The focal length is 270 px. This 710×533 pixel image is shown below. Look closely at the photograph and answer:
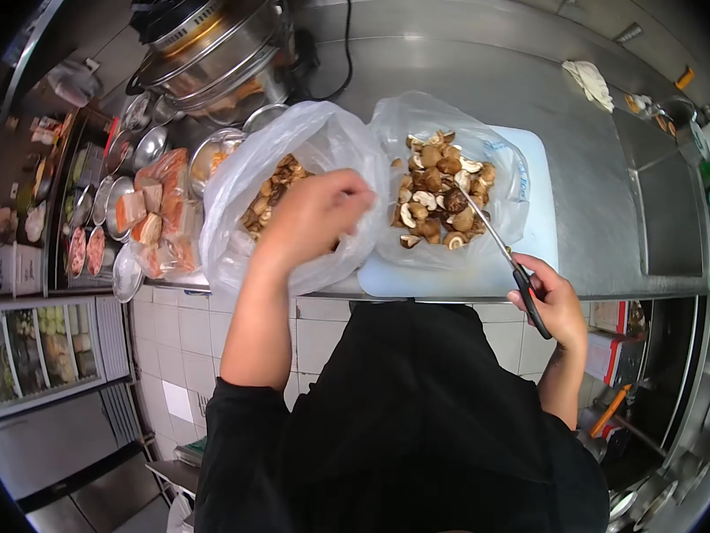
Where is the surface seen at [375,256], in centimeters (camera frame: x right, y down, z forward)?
(3.3, -1.5, 43.6)

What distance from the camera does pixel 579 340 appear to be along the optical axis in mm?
255

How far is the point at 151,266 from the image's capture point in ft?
1.561

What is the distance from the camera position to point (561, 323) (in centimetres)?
26.4

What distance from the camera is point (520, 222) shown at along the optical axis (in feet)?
1.177

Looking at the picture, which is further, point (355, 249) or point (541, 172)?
point (541, 172)

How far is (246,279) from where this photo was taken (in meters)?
0.268

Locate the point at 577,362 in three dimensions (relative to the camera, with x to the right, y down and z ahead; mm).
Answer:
(297, 128, 256)

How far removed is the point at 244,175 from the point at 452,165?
31.2cm

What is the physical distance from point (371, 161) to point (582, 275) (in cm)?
52.0

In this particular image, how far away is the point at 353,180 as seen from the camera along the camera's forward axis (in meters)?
0.263

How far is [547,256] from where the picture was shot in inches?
17.18

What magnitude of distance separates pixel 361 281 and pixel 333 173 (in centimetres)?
25.7

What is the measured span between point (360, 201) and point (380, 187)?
0.099 m

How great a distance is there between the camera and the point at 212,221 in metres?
0.308

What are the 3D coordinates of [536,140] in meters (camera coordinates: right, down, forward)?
(0.381, -0.268, 0.438)

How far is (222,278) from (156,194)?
11.69 inches

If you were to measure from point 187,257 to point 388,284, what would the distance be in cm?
42.2

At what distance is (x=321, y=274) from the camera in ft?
1.304
